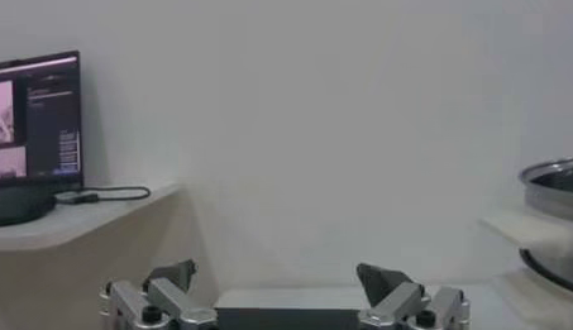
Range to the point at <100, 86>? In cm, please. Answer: 80.8 cm
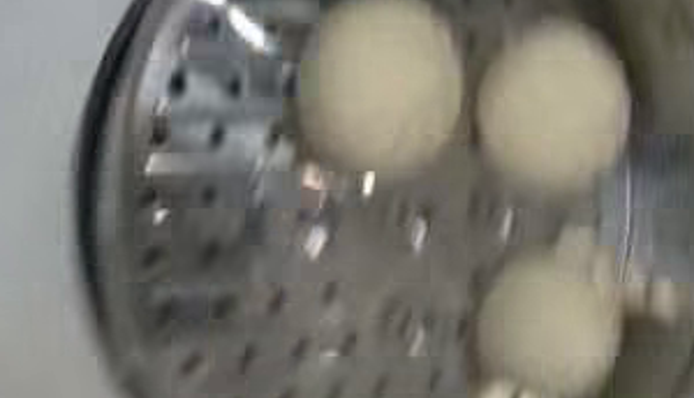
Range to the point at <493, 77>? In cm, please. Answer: 36.9 cm
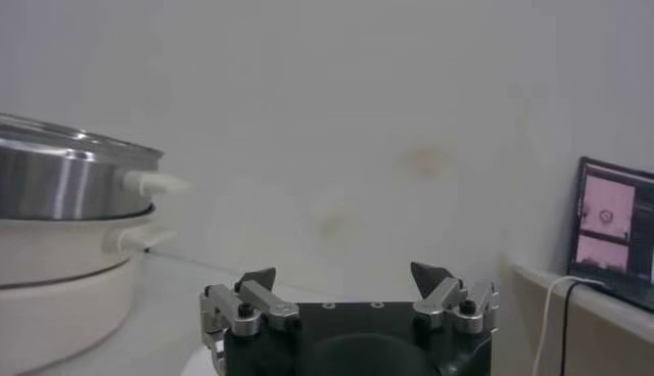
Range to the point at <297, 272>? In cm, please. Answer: 69.0 cm
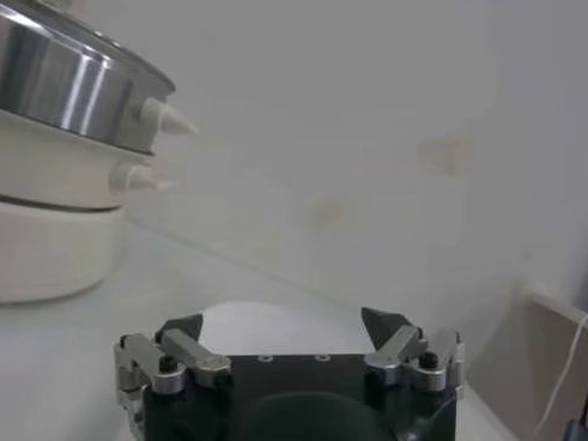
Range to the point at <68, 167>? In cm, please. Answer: 29.0 cm
